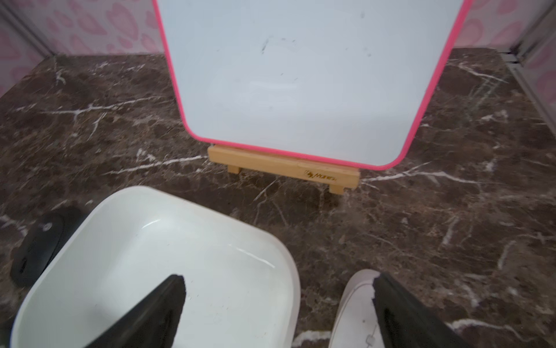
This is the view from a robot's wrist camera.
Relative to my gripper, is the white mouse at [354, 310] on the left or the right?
My answer: right.

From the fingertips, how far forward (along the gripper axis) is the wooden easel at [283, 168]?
Something like 0.155 metres.

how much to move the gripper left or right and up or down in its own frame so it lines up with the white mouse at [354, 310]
Move 0.075 metres right and 0.104 metres down.

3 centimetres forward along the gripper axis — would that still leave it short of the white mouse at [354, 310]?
yes

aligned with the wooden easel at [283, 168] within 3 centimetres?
yes

